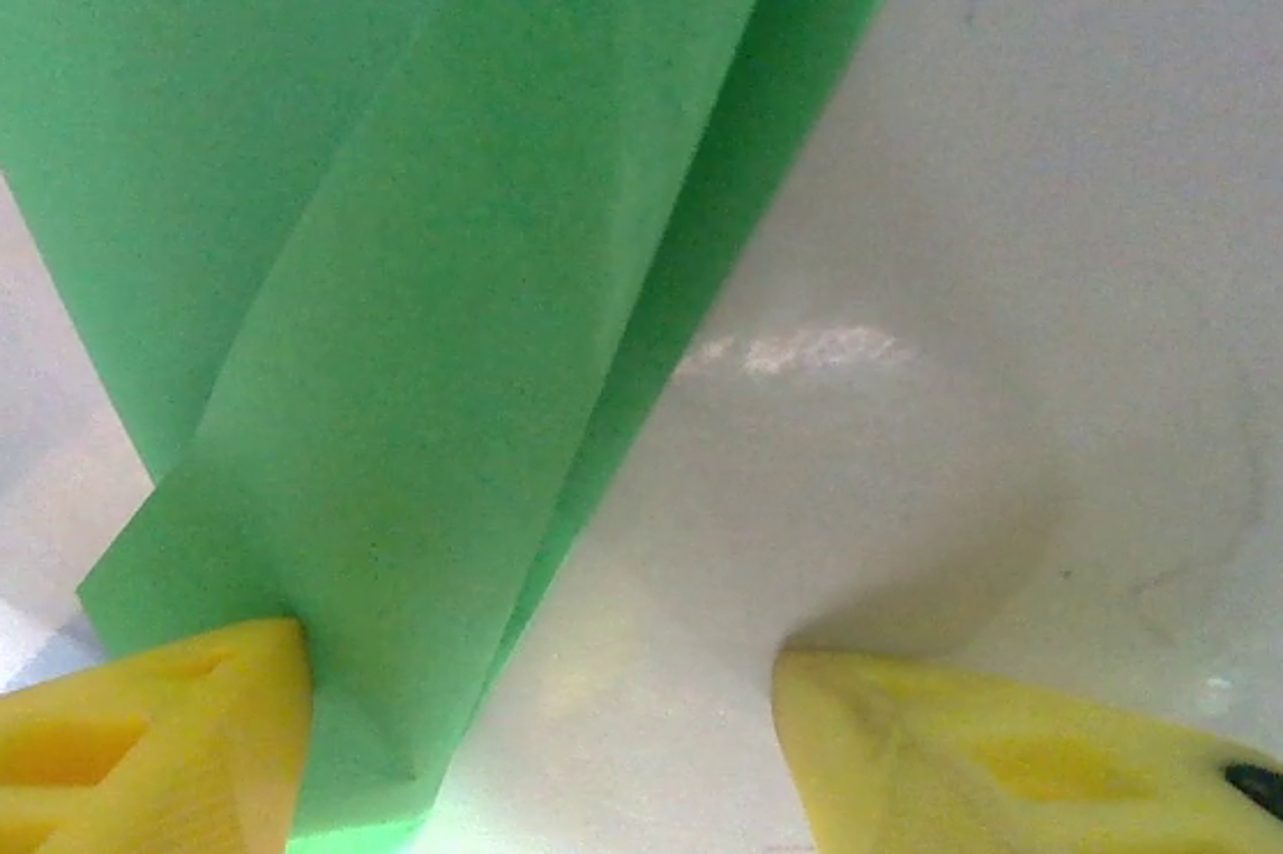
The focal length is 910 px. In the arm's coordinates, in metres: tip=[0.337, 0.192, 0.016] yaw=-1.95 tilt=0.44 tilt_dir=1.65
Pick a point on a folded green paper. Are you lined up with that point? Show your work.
Folded green paper: pixel (392, 249)
Where the gripper would land: (580, 622)
Error right in the picture ≈ -0.014 m
Error up in the picture ≈ 0.046 m
Picture right, in the arm's axes = (cos(yaw), sin(yaw)) = (cos(-1.95), sin(-1.95)) = (-0.370, -0.929)
Picture up, in the arm's axes = (-sin(yaw), cos(yaw)) = (0.929, -0.370)
Move = error right × picture right + error up × picture up = -0.014 × (-0.370, -0.929) + 0.046 × (0.929, -0.370) = (0.048, -0.004) m
New position = tip + move = (0.337, 0.192) + (0.048, -0.004) = (0.385, 0.188) m
Distance to move = √(0.048² + (-0.004)²) = 0.048 m
Lined up (within 0.02 m)? 0.048 ≥ 0.02, so no
